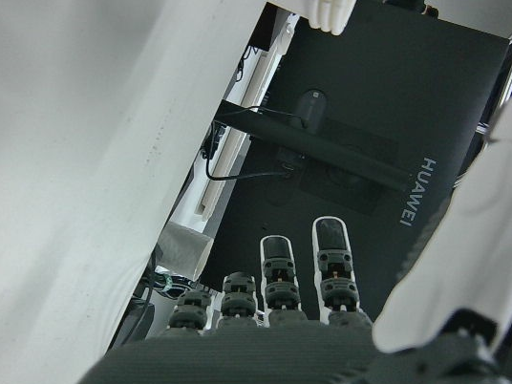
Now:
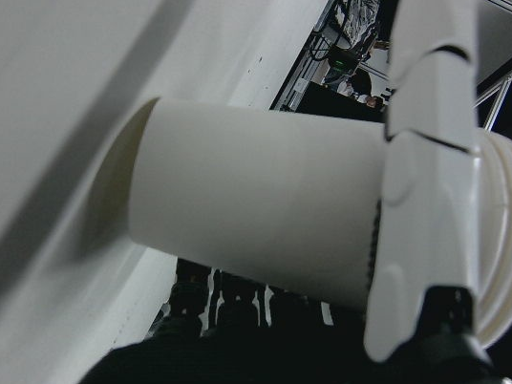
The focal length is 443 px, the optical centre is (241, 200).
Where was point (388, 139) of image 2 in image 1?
on the gripper
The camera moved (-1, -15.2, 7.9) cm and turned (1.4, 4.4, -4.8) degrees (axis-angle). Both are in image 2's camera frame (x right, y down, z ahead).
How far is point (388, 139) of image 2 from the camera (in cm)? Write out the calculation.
Same point in image 1: it moves with the camera, so can't triangulate
Depth by eye ≈ 9.3 cm
